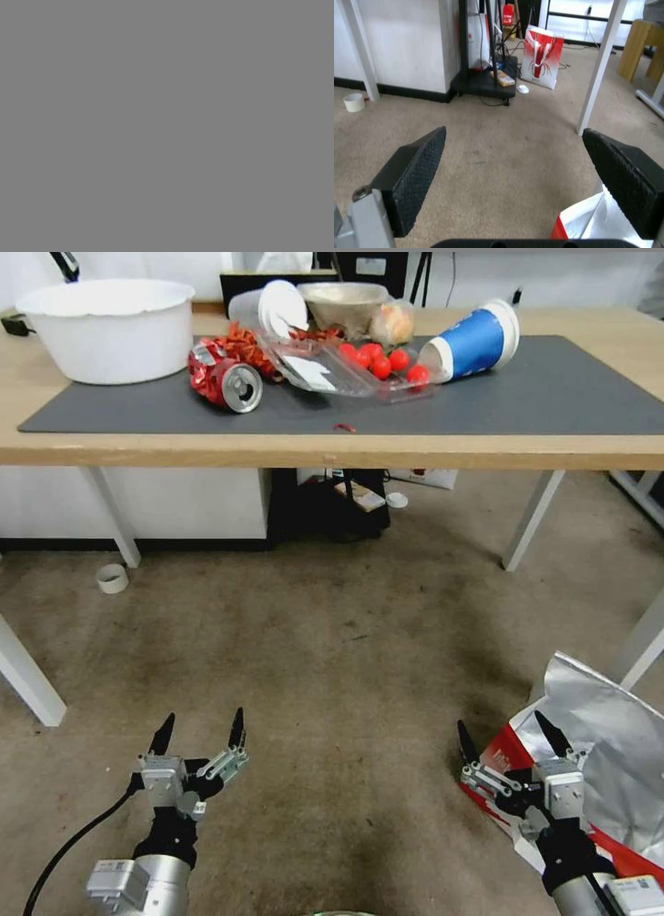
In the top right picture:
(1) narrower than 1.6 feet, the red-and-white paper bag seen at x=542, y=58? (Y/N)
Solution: Y
